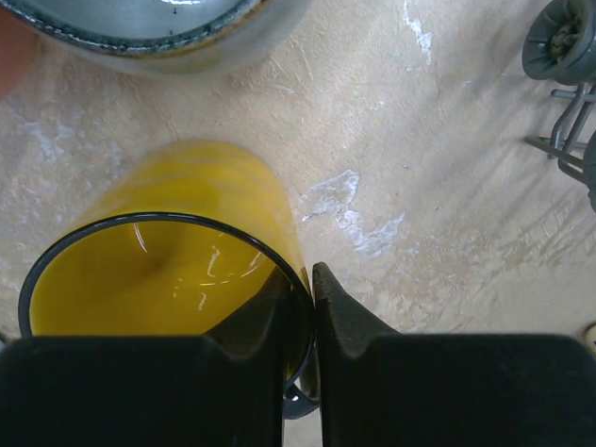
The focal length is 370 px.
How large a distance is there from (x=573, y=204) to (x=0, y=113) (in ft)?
0.957

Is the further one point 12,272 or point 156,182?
point 12,272

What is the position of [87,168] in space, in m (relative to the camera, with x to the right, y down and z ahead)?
(-0.099, -0.026, 0.174)

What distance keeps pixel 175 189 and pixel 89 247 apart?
0.043 metres

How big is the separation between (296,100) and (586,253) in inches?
7.93

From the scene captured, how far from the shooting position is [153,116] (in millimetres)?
166

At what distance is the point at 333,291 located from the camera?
0.108 meters

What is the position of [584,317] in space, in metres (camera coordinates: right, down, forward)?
(0.198, 0.065, 0.249)

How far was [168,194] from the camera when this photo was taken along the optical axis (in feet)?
0.352

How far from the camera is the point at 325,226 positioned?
7.85 inches

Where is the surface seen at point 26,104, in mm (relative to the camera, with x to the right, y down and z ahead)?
(-116, -51, 160)

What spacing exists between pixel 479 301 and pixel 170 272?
0.618 feet

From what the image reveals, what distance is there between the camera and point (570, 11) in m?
0.131

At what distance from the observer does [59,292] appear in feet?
0.392

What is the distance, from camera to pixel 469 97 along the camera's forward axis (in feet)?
0.571

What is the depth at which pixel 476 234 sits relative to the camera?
0.210m

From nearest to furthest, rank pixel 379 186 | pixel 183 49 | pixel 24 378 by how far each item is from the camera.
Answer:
pixel 24 378, pixel 183 49, pixel 379 186

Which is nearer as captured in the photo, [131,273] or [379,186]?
[131,273]

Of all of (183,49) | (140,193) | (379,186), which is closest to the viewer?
(183,49)

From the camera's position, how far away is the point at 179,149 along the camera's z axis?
0.539 ft

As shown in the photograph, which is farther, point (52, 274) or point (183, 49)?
point (52, 274)

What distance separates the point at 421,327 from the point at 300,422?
11.7 cm

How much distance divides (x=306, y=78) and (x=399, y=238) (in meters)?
0.099
